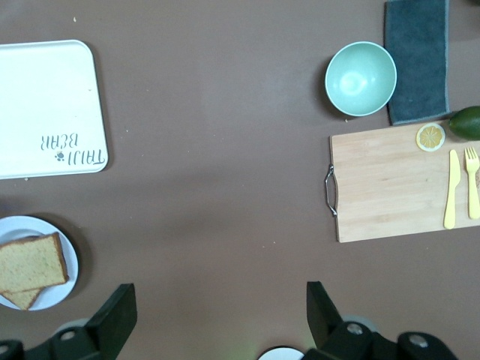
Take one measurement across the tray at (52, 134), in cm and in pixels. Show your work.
True size ≈ 26.6 cm
Edge pixels: (45, 42), (54, 174)
Apparent size = sqrt((54 - 45)^2 + (174 - 42)^2) = 132 px
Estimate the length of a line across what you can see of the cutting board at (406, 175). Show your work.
True size ≈ 23.6 cm
Edge pixels: (401, 126), (413, 233)
Apparent size = sqrt((413 - 401)^2 + (233 - 126)^2) = 108 px
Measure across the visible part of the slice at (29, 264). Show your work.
True size ≈ 10.8 cm
Edge pixels: (25, 238), (34, 288)
Apparent size = sqrt((34 - 25)^2 + (288 - 238)^2) = 51 px
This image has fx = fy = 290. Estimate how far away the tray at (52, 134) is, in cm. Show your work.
Distance = focal length * true size / apparent size = 290 * 26.6 / 132 = 58.4 cm
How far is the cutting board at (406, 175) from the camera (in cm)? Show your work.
Distance = focal length * true size / apparent size = 290 * 23.6 / 108 = 63.4 cm
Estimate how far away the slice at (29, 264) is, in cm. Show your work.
Distance = focal length * true size / apparent size = 290 * 10.8 / 51 = 61.4 cm
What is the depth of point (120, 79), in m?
0.586
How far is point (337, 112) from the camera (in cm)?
59.6
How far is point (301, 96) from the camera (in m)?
0.590
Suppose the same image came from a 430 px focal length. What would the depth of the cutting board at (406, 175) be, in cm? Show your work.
Distance = focal length * true size / apparent size = 430 * 23.6 / 108 = 94.0 cm
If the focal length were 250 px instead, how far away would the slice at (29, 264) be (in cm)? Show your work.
Distance = focal length * true size / apparent size = 250 * 10.8 / 51 = 52.9 cm
